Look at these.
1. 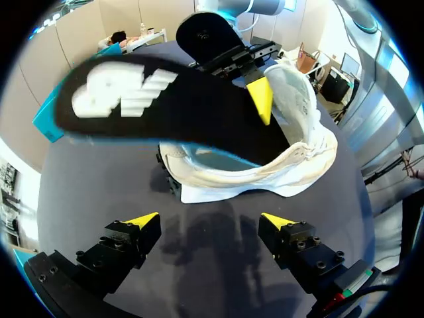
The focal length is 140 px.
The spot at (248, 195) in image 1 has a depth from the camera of 7.7 inches.
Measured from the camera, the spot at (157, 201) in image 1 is 7.5 inches away.
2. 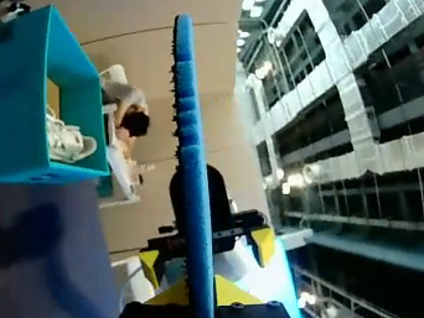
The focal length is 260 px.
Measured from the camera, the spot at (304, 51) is 220.0 inches away.
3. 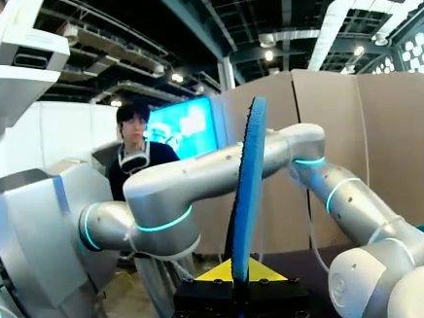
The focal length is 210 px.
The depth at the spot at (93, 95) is 207.6 inches.
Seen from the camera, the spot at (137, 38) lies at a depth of 159.4 inches.
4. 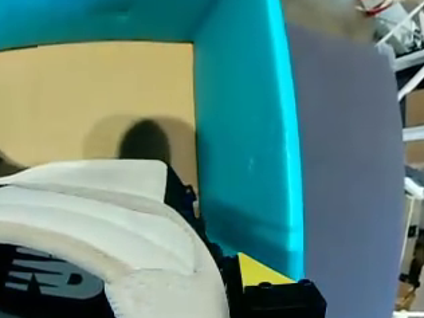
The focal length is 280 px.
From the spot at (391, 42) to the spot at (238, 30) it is 72.6 inches.
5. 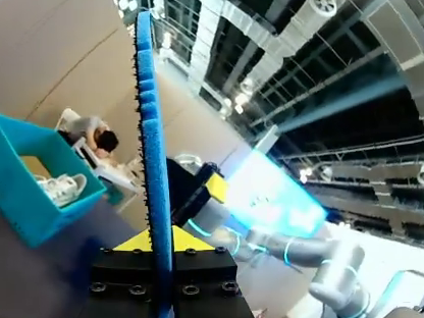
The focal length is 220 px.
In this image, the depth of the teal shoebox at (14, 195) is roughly 12.1 inches.
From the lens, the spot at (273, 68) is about 187.6 inches away.
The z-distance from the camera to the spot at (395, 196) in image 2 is 166.9 inches.
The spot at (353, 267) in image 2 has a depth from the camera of 202.2 inches.
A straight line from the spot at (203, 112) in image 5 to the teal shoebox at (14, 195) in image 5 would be 94.8 inches long.
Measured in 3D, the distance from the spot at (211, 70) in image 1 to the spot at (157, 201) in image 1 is 7.7 inches.
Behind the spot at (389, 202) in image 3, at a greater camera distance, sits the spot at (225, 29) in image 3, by 123.7 inches.
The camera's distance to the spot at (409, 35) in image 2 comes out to 117.8 inches.
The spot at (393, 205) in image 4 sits 13.5 inches from the camera.
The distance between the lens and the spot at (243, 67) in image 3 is 249.0 inches.
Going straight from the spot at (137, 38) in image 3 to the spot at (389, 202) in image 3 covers 216.4 inches.
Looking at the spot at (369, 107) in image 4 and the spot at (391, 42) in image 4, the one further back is the spot at (391, 42) in image 4.
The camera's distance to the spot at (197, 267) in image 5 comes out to 2.9 inches.
